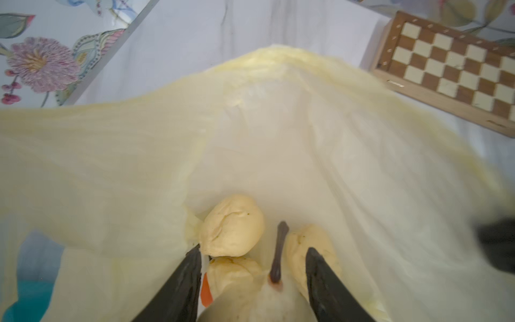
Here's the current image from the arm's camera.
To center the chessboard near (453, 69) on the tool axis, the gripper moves 31.7 centimeters right and 7.4 centimeters up.
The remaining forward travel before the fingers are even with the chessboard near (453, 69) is 25.2 centimeters.
